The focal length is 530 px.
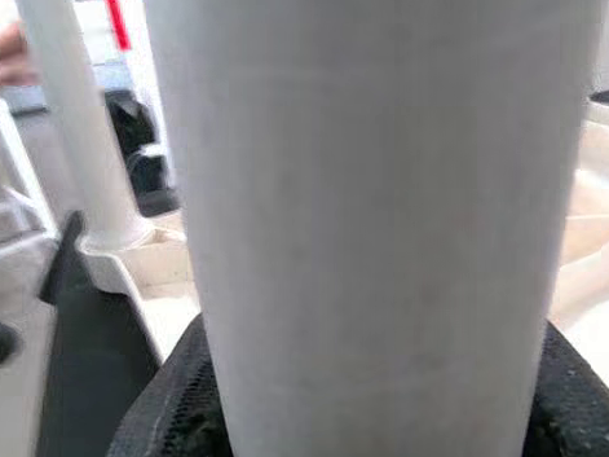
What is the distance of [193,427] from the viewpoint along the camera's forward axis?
6.0 cm

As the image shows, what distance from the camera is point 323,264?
0.053m

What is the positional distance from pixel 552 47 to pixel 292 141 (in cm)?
2.5

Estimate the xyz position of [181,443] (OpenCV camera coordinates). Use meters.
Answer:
(-0.014, 0.024, 0.058)

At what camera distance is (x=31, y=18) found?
12.96 inches

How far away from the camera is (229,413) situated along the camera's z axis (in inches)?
2.20

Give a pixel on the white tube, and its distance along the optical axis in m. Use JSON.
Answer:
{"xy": [378, 238], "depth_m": 0.051}

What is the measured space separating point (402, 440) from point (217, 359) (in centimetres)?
2.1

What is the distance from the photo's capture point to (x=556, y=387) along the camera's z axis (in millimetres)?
62

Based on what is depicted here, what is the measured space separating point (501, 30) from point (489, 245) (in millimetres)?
20

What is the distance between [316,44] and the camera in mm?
44

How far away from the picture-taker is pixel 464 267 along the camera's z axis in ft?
0.173

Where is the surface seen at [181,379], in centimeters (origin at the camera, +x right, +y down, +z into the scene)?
(-1.6, 1.9, 6.5)

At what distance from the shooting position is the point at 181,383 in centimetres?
6.5

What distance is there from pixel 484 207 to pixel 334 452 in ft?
0.094
